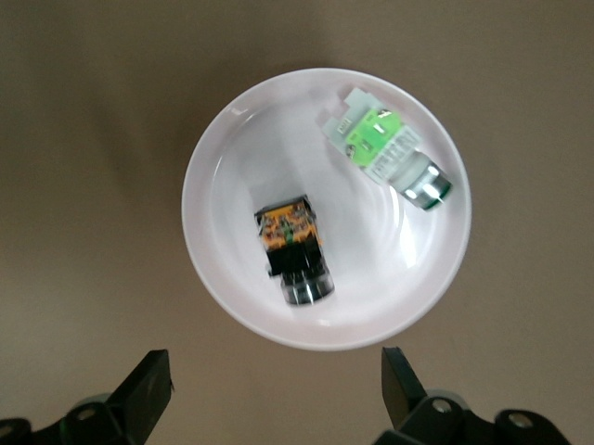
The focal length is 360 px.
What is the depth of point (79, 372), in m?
0.30
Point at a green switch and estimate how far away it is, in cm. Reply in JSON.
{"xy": [388, 153], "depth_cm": 20.4}
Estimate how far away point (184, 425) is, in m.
0.30
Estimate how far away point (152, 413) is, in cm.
13.1
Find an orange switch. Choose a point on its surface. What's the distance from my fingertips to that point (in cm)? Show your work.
Where the fingertips would meet: pixel (275, 354), depth ≈ 16.4 cm
Orange switch: pixel (292, 247), depth ≈ 22.4 cm
Forward = object depth − fingertip depth = 22.4 − 16.4 = 6.0 cm
Right of the fingertips ≈ 0.7 cm
Down from the fingertips ≈ -4.5 cm
Total distance = √(forward² + right² + down²) = √(6.0² + 0.7² + (-4.5)²) = 7.5 cm
